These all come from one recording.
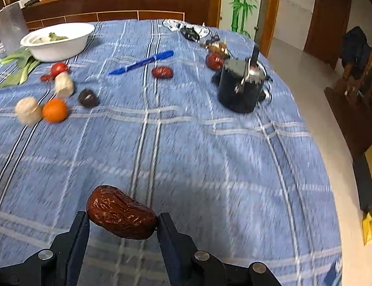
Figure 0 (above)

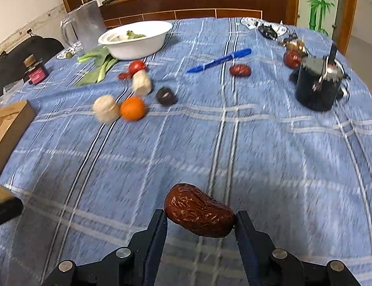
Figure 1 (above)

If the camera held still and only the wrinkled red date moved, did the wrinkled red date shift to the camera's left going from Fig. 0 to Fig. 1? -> no
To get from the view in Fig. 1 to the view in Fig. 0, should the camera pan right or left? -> right
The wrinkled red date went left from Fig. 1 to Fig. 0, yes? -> yes
